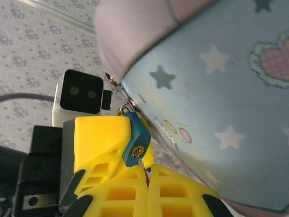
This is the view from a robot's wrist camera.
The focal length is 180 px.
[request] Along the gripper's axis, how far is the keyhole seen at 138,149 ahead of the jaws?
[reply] 1.1 cm
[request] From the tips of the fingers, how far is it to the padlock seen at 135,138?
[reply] 2.1 cm
